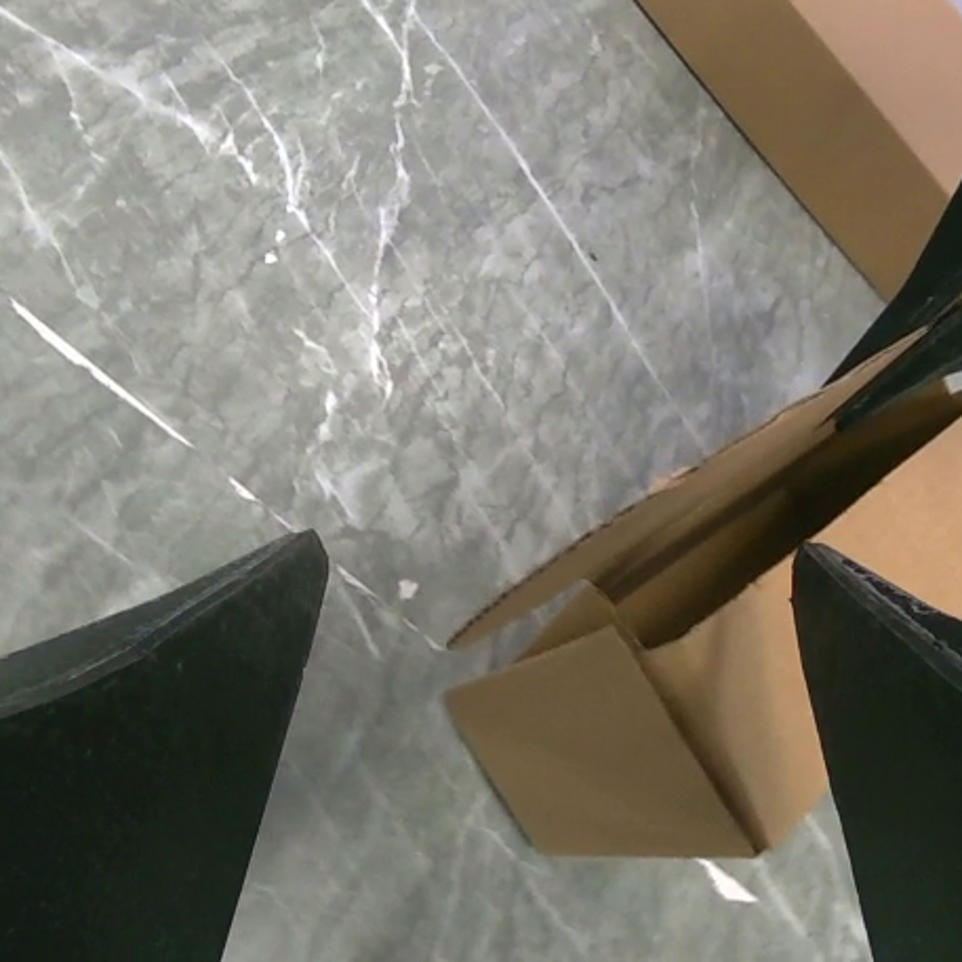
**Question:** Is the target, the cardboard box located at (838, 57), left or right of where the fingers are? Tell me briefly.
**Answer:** Looks like right.

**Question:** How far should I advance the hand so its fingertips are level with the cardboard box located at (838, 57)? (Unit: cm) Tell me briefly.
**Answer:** Approx. 32.9 cm.

